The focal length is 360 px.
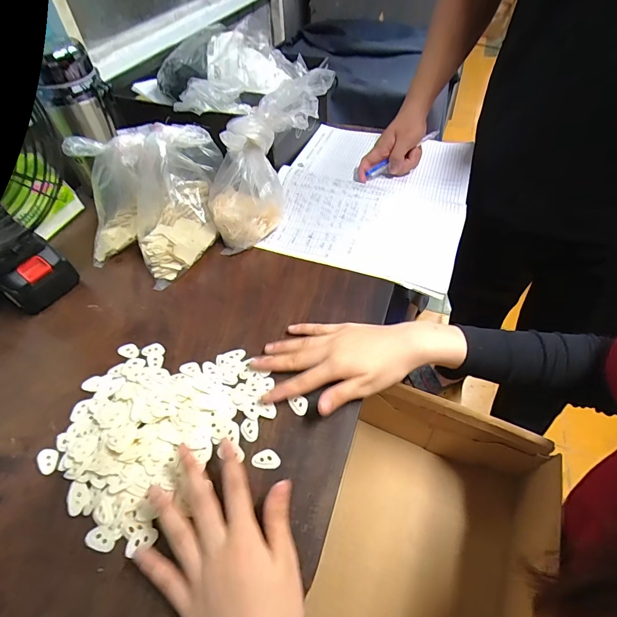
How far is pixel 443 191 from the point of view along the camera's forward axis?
2.091 feet

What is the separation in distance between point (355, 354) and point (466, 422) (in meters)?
0.156

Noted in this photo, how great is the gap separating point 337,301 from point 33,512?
1.208ft

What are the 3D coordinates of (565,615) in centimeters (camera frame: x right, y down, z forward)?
(17.2, 20.6, 24.2)

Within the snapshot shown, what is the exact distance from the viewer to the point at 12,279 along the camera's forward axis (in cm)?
42.3

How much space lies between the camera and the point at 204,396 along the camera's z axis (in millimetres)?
374

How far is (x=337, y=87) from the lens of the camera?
1.021 m

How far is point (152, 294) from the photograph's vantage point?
477 mm

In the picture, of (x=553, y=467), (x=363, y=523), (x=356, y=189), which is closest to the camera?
(x=553, y=467)

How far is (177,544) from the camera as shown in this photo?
0.277 m

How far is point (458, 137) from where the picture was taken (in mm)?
2372

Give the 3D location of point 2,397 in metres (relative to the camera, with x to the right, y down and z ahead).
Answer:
(-0.328, 0.095, 0.387)

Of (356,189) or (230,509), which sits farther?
(356,189)

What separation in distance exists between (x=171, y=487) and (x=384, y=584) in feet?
0.871

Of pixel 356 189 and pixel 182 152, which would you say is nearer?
pixel 182 152

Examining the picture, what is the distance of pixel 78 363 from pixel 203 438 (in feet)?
0.594

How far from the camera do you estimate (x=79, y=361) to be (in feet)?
1.347

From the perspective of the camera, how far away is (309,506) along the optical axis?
314 mm

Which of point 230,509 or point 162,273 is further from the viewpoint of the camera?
point 162,273

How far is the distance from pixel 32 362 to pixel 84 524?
203mm

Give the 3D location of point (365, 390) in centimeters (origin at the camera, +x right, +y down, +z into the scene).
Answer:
(5.7, 8.1, 35.6)

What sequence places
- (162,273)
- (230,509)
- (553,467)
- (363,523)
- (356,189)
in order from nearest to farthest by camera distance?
(230,509)
(553,467)
(363,523)
(162,273)
(356,189)

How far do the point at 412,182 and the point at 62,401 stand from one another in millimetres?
585
